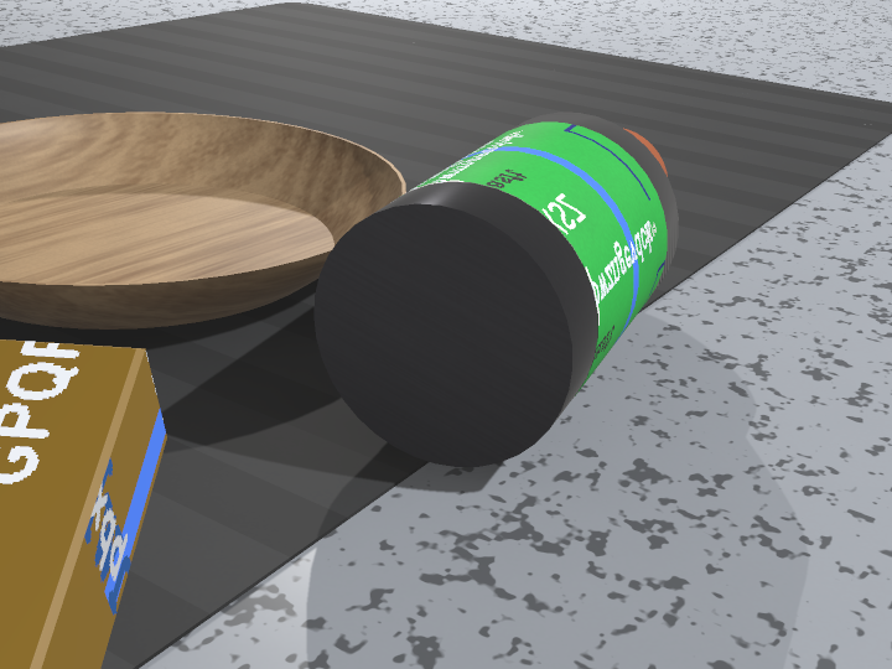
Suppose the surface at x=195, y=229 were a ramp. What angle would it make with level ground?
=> 0 deg
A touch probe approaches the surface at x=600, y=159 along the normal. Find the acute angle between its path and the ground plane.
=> 62 deg
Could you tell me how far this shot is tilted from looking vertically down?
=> 65 deg
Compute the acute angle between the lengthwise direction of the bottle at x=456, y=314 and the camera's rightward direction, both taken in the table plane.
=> 66 deg
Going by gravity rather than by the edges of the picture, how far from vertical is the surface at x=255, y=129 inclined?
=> 34 deg
